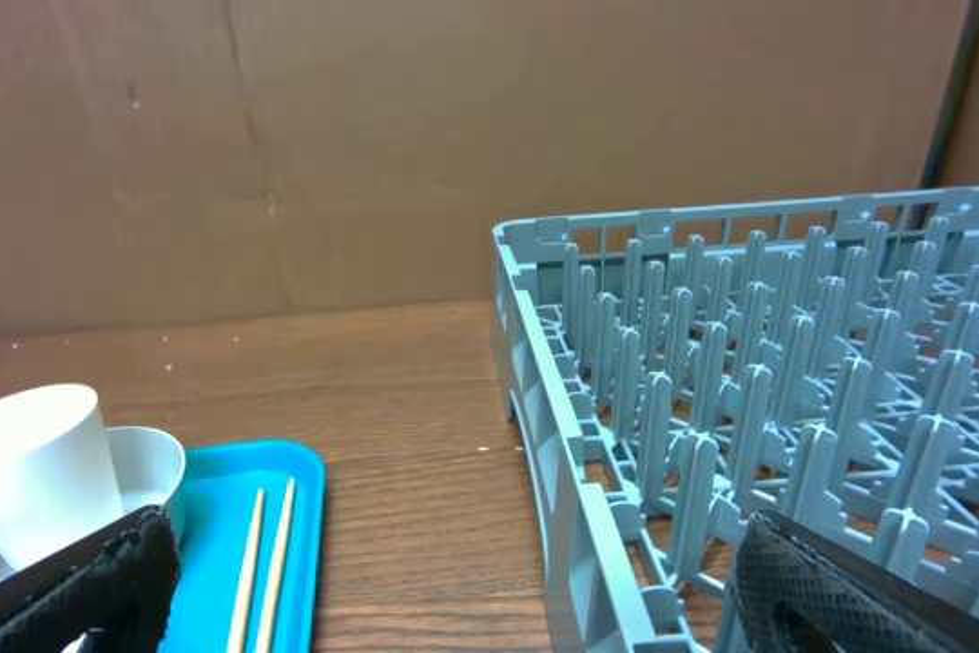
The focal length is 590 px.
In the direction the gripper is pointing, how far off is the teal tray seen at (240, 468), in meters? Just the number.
0.245
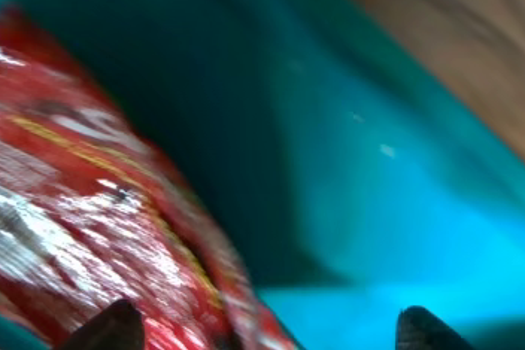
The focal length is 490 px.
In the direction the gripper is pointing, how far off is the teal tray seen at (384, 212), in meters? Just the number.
0.028
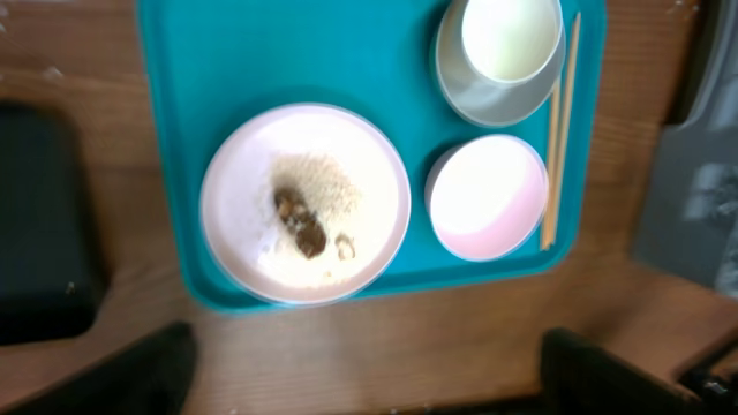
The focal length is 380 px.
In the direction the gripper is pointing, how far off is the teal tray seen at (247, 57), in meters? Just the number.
0.262
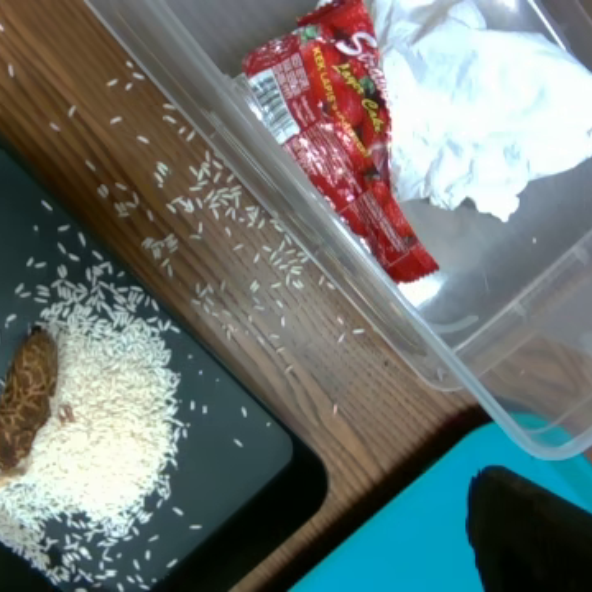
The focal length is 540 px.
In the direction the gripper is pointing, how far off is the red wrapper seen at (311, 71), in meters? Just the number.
0.194
